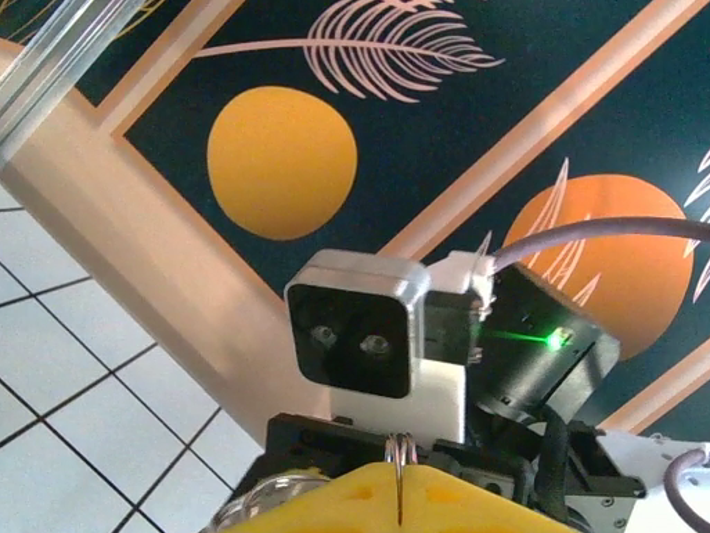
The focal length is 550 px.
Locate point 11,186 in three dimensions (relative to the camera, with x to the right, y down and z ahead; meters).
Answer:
(-0.406, -0.094, 0.675)

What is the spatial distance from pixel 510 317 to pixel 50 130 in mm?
644

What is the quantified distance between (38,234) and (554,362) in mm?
557

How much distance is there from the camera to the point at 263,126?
653 mm

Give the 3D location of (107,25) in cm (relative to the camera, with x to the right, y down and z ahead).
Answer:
(-27.7, -27.0, 64.2)

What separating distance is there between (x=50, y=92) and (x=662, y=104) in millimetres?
698

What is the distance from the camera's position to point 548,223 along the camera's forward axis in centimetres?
63.5

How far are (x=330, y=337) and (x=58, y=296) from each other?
0.46m

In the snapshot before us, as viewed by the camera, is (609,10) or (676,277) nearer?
(609,10)

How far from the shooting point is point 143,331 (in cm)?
61.4

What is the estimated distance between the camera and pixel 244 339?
0.70 m

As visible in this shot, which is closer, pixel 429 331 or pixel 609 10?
pixel 429 331

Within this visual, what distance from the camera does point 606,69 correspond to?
23.58 inches

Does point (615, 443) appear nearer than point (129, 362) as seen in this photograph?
Yes

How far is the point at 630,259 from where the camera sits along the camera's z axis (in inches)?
24.82

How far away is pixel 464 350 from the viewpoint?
0.572 ft

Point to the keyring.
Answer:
(400,446)

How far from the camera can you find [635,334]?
644 mm
